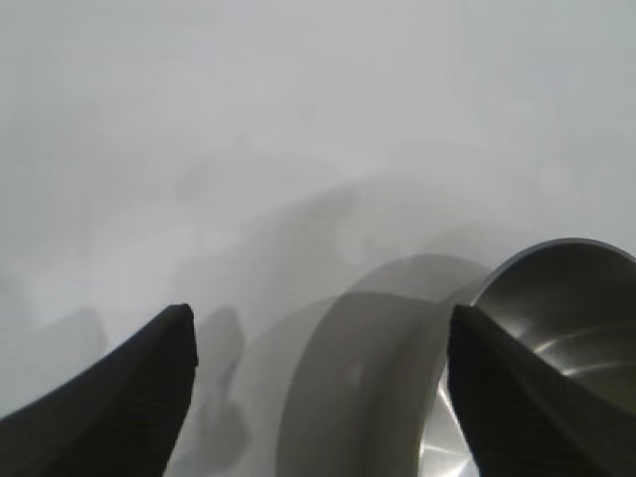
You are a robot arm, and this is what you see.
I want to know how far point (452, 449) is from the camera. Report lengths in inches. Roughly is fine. 11 inches
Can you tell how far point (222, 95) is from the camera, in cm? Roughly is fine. 28 centimetres
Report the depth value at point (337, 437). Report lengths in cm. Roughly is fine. 26 centimetres
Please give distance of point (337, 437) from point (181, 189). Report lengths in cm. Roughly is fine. 15 centimetres
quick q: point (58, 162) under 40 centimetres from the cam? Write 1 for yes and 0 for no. 1
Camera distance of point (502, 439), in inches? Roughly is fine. 3 inches
